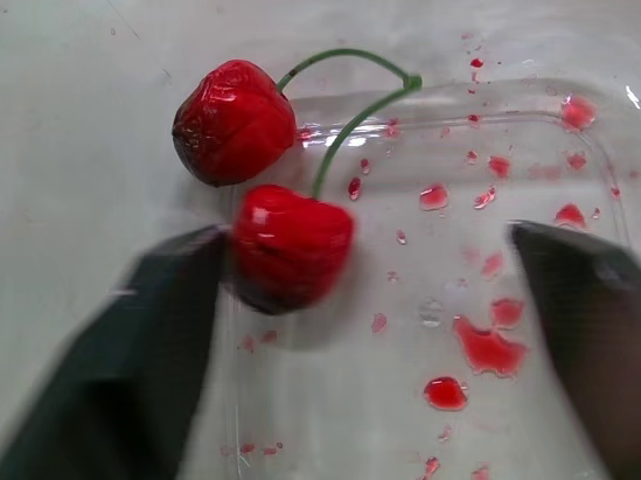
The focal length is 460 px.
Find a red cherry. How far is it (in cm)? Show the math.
Pixel: (292, 237)
Edge pixels: (265, 312), (306, 198)
Apparent size = sqrt((306 - 265)**2 + (312 - 198)**2) = 121 px
Physical size ~ 2.8 cm
Depth = focal length * physical size / apparent size = 460 * 2.8 / 121 = 10.6 cm
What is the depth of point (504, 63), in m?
0.125
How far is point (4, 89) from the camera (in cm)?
14.2
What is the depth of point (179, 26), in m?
0.141
